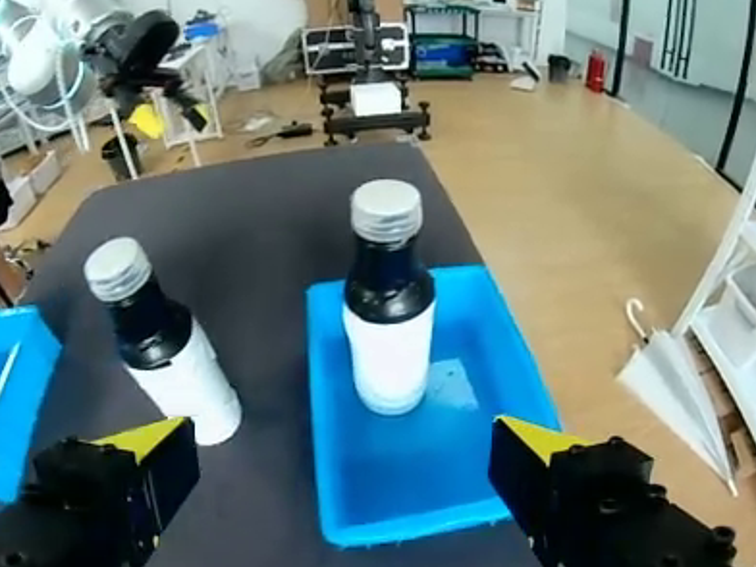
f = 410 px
Width across the grey cap seen at 386,207, please. (Unit: cm) Return JSON. -> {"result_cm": 3.9}
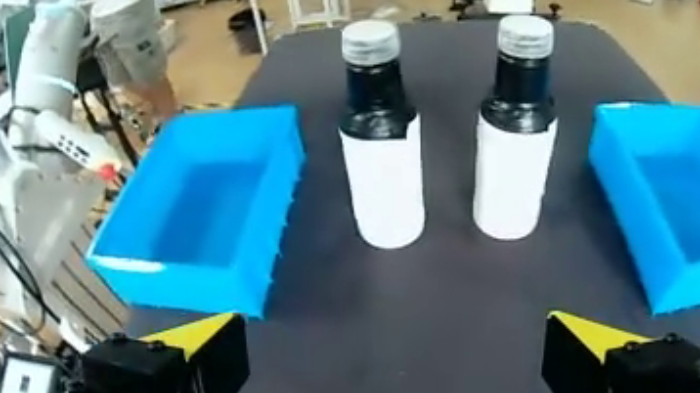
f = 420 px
Width across the bottle seen at 382,118, please. (Unit: cm) Return JSON. -> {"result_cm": 5.8}
